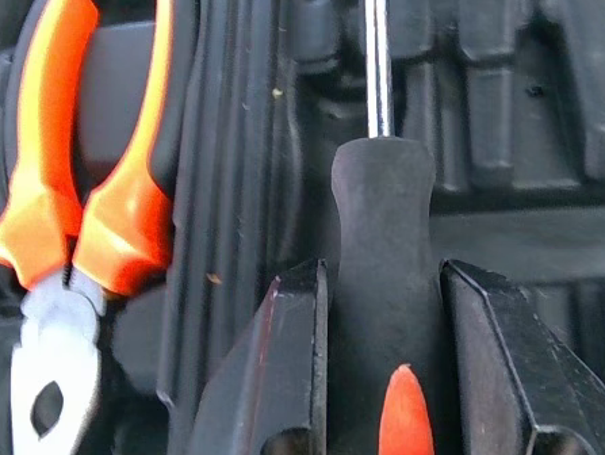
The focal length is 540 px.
Question: Next, the distance between the spot at pixel (217, 305) and the black screwdriver at pixel (381, 214).
A. 92 mm
B. 19 mm
C. 42 mm
D. 200 mm
Answer: C

Question: Next, the distance between the spot at pixel (371, 232) and the spot at pixel (536, 213).
A. 72 mm
B. 47 mm
Answer: B

Question: Next, the distance between the spot at pixel (202, 26) and the spot at pixel (146, 389).
A. 86 mm
B. 16 mm
C. 49 mm
D. 28 mm
Answer: A

Question: Next, the distance between the spot at pixel (379, 401) and the spot at pixel (570, 321).
A. 24 mm
B. 11 mm
C. 113 mm
D. 52 mm
Answer: D

Question: Estimate the distance from the camera to the black screwdriver at pixel (381, 214).
A. 44 mm
B. 90 mm
C. 63 mm
Answer: B

Question: What distance separates the spot at pixel (536, 213) from the camera?
A. 115 mm
B. 56 mm
Answer: A

Question: Is the spot at pixel (217, 305) nearer to the point the photo was taken from than the spot at pixel (371, 232)?
A. No
B. Yes
Answer: A

